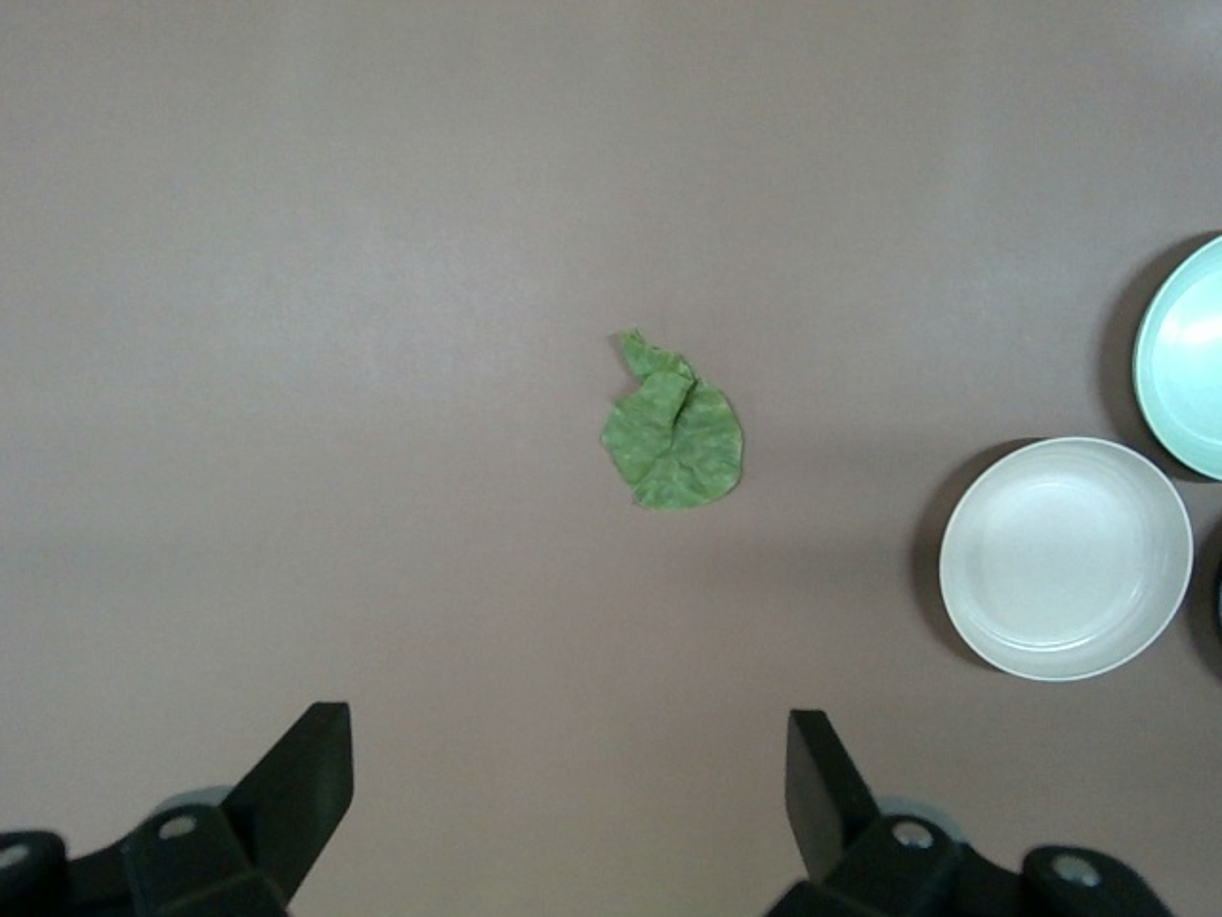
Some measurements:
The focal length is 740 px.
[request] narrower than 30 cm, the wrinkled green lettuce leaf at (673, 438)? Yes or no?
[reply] yes
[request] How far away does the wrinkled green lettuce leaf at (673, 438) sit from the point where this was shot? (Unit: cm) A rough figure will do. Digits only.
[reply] 59
